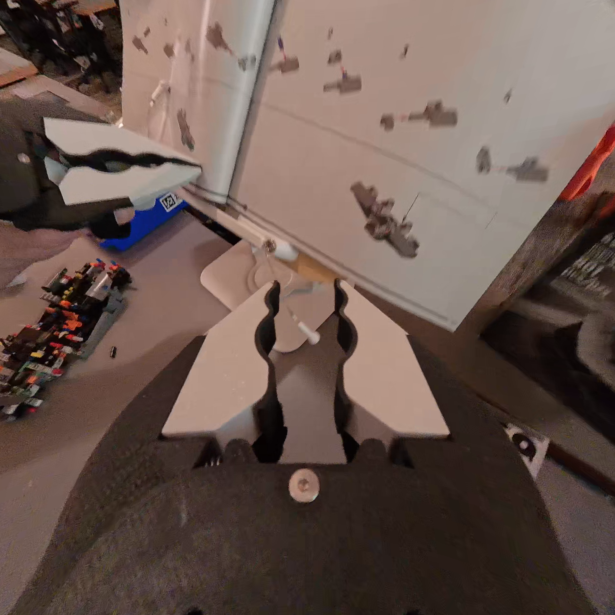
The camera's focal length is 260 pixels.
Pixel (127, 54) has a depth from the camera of 30.4 cm.
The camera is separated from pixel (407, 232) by 18.4 cm.
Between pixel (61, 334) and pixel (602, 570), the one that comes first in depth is pixel (602, 570).
